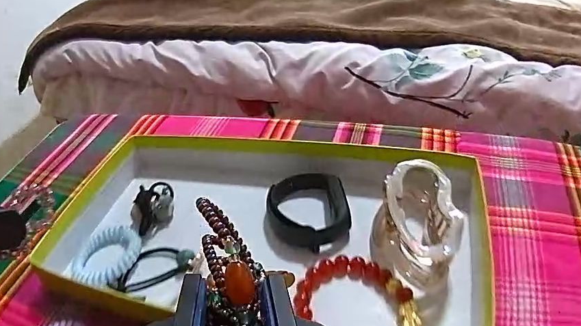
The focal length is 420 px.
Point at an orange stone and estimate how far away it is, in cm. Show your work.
Pixel: (236, 281)
Opposite edges: (238, 261), (240, 304)
Size in pixels = sqrt((240 - 238)^2 + (304 - 261)^2) = 43 px
Real size ≈ 1.2 cm
Distance from the camera = focal length * real size / size in pixels = 420 * 1.2 / 43 = 11.7 cm
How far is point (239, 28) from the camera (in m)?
0.72
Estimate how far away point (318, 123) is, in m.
0.38
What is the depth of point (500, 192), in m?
0.27
